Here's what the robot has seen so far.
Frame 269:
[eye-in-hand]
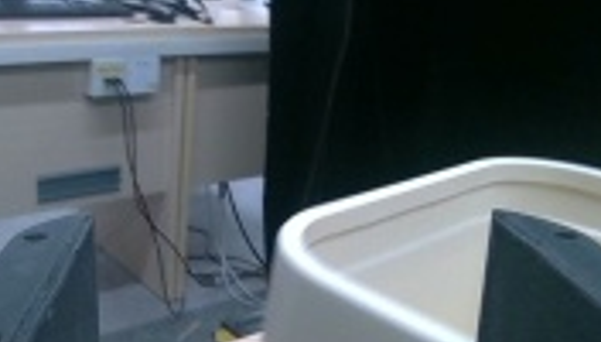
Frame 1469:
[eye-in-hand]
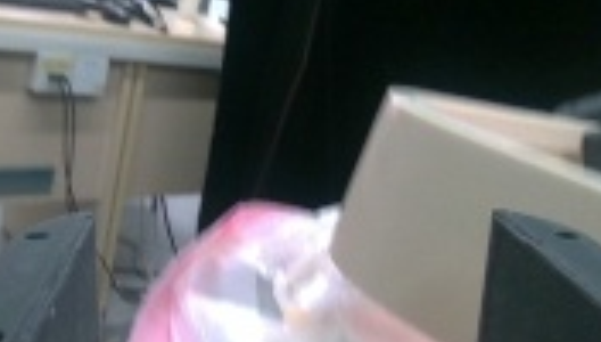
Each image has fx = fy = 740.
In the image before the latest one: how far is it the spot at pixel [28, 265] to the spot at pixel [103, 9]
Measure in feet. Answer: Roughly 5.9 ft
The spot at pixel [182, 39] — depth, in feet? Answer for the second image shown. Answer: Roughly 5.5 ft
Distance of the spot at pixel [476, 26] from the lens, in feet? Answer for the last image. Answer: Roughly 4.6 ft
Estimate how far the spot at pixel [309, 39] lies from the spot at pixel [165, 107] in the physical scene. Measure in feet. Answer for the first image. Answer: Roughly 1.3 ft
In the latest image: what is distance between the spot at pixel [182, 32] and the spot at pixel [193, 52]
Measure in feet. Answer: Roughly 0.2 ft
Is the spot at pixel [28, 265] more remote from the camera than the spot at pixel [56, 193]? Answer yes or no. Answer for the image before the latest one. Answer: No
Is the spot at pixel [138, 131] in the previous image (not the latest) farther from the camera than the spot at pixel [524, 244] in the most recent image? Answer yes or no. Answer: Yes
